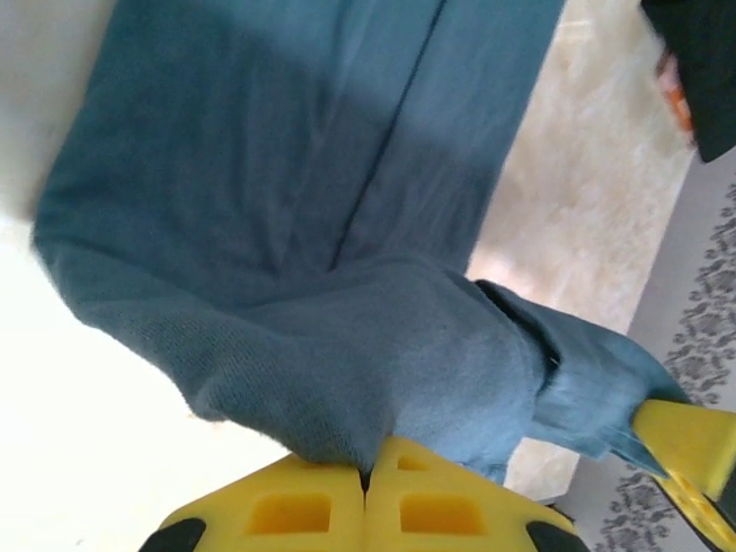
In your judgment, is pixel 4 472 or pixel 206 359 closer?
pixel 206 359

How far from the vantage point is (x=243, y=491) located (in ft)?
0.231

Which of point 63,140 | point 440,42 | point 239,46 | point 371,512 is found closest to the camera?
point 371,512

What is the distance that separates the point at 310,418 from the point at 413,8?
9.03 inches

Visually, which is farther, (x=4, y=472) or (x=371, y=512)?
(x=4, y=472)

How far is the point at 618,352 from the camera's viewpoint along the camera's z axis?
8.06 inches

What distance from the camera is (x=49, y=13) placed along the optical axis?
0.148 m

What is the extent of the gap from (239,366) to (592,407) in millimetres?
161

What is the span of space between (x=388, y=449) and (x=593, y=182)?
0.432 m

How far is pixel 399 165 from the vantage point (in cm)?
26.6

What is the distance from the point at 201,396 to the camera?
0.257ft

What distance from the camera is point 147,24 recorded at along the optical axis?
16.3cm

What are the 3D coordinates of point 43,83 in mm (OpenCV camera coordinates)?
(-97, -58, 151)

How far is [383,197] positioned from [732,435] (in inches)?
6.99

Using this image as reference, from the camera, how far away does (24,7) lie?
0.143 m

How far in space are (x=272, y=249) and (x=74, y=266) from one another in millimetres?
89

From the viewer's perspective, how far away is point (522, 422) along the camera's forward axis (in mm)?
138

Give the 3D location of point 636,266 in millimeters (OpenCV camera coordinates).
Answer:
(314, -11, 603)

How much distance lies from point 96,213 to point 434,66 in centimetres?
18.2

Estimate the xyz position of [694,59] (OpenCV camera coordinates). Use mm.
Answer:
(281, -186, 443)

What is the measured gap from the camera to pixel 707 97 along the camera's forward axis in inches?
19.55

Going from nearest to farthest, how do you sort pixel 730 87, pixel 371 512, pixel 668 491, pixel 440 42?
1. pixel 371 512
2. pixel 668 491
3. pixel 440 42
4. pixel 730 87

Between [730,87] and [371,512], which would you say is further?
[730,87]
